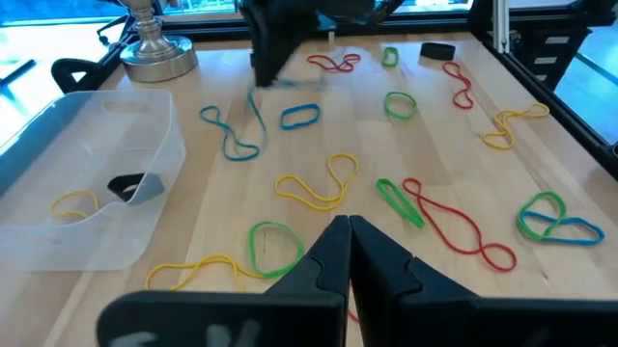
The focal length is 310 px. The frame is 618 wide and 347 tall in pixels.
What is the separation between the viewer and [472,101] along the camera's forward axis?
0.469 metres

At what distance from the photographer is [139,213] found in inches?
11.52

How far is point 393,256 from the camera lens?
7.4cm

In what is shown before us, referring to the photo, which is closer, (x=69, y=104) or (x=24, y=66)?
(x=69, y=104)

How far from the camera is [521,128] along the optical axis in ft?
1.380

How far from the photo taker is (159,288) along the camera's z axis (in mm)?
275

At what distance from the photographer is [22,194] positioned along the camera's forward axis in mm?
359

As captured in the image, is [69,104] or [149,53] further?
[149,53]

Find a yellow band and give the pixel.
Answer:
[71, 201]

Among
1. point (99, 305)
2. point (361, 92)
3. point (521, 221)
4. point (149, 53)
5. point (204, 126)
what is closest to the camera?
point (99, 305)

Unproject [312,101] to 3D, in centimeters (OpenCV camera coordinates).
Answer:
(0.1, -11.6, 48.2)

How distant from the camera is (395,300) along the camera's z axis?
0.199ft

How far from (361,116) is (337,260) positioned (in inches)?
15.71

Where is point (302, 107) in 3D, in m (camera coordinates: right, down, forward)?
(-0.014, -0.104, 0.466)

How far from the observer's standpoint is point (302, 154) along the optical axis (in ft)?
1.295

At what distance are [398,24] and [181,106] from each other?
46.7 cm

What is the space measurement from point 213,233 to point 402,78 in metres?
0.396

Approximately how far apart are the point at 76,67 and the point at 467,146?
643mm
